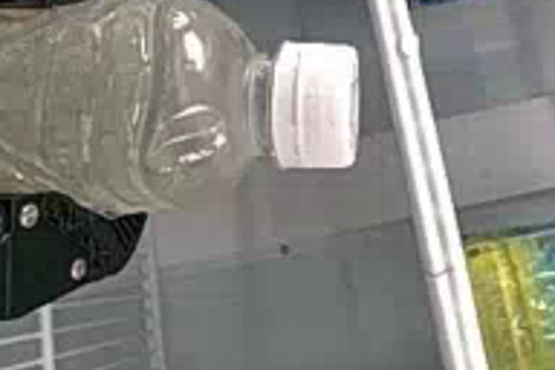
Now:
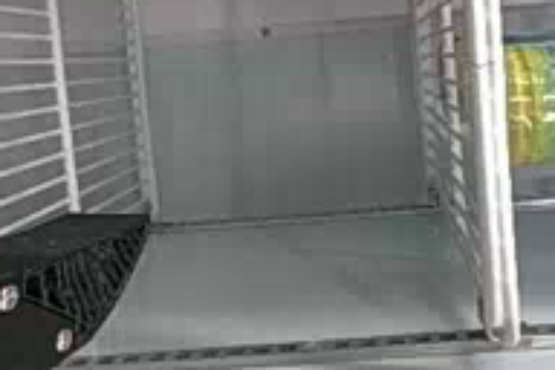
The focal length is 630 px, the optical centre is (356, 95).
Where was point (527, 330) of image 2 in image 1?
out of view
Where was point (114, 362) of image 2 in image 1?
out of view
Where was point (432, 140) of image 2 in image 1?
hidden
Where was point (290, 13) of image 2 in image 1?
[306, 227]
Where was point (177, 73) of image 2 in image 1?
[196, 306]
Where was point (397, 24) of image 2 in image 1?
hidden
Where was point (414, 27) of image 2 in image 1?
hidden
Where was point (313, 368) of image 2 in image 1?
out of view
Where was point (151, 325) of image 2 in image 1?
out of view
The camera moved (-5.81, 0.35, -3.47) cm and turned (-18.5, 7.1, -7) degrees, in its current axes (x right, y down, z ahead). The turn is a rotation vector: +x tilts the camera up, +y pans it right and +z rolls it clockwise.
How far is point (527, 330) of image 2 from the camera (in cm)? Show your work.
In image 1: out of view, so can't triangulate
Estimated depth ≈ 32.7 cm
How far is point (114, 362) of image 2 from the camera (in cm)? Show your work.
In image 1: out of view, so can't triangulate
Estimated depth ≈ 33.3 cm
